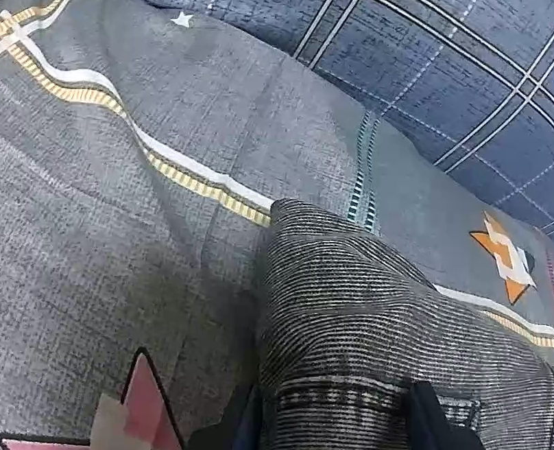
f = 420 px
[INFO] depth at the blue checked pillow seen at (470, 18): 251 millimetres
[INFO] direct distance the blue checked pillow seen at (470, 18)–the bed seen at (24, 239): 294 millimetres
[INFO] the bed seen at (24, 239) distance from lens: 136 millimetres
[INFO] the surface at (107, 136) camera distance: 170 millimetres
